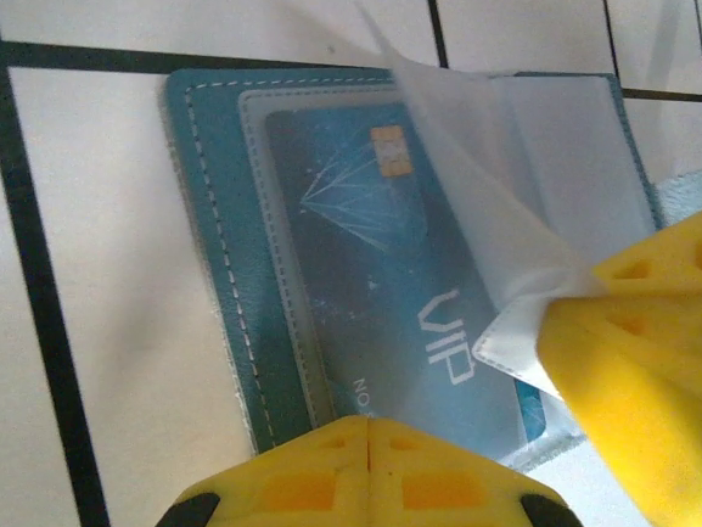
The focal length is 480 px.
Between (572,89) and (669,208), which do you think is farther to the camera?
(669,208)

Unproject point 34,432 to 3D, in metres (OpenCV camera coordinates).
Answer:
(-0.047, 0.025, 0.071)

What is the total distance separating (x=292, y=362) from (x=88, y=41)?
0.065m

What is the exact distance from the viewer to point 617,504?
0.162m

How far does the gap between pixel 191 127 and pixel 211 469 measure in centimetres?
6.1

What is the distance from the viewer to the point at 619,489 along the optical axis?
163 millimetres

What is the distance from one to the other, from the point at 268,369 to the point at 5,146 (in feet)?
0.179

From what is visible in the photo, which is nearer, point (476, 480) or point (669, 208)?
point (476, 480)

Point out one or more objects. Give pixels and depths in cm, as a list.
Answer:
- card holder [218,253]: 8.6 cm
- blue VIP card [370,302]: 9.8 cm

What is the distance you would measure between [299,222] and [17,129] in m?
0.047

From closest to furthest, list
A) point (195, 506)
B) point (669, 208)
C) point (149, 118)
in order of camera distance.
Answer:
point (195, 506)
point (149, 118)
point (669, 208)

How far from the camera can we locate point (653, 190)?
0.178m

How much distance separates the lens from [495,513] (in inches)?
2.35

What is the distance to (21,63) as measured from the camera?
0.074 m

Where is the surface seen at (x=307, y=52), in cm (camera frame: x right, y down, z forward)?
(-0.9, -4.5, 10.4)

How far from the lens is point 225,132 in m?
0.088

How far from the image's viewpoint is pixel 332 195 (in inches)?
3.77

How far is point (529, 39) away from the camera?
0.153 meters
